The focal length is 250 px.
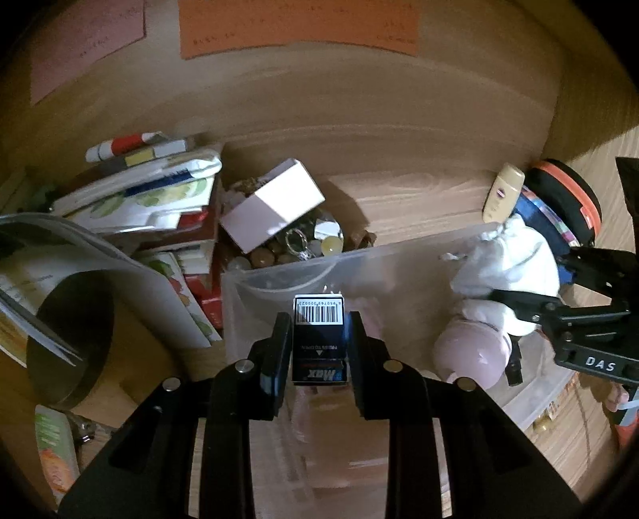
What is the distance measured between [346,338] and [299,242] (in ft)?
0.319

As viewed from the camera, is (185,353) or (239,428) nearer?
(239,428)

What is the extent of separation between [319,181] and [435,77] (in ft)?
0.563

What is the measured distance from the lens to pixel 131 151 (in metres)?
0.134

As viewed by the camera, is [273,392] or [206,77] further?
[206,77]

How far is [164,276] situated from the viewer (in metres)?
0.131

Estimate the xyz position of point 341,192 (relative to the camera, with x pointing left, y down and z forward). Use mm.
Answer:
(-23, -70, 256)

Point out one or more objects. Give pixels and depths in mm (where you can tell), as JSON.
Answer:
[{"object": "small dark staple box", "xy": [318, 339], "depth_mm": 117}, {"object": "pink note", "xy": [86, 43]}, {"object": "clear plastic bin", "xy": [399, 260]}, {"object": "orange note", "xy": [297, 24]}, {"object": "tipped pink box", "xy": [271, 210], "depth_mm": 166}]

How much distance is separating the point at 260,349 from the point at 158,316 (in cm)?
11.4

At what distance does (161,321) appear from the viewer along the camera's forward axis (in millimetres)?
155

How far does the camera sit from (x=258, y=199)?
160 mm

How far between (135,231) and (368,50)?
0.221m

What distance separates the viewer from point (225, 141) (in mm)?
185

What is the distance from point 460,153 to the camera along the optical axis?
0.253 metres

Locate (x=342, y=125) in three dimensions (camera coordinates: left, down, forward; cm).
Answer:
(-2.1, -12.3, 20.4)

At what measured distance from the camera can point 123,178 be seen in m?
0.112

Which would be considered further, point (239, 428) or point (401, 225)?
point (401, 225)

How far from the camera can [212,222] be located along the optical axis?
5.28 inches
